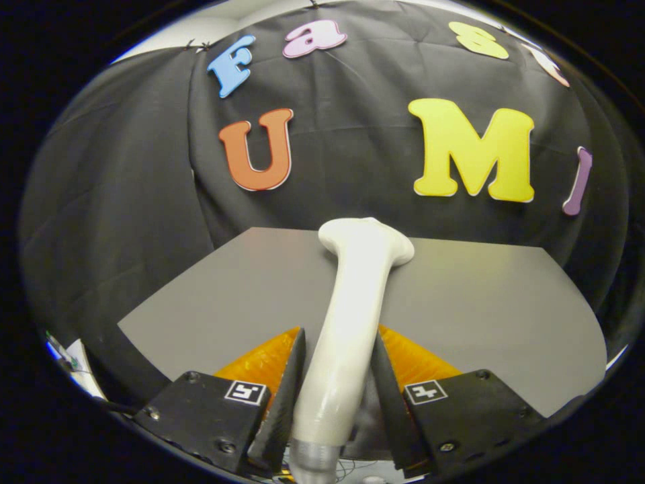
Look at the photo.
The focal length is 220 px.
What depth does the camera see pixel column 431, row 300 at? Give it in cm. 17.7 cm
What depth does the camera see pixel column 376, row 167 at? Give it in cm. 51.3 cm
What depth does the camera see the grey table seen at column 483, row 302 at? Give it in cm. 15.6 cm
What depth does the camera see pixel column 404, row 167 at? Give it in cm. 49.1 cm
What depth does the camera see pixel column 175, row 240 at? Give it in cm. 62.0 cm
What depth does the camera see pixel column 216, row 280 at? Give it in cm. 24.2 cm
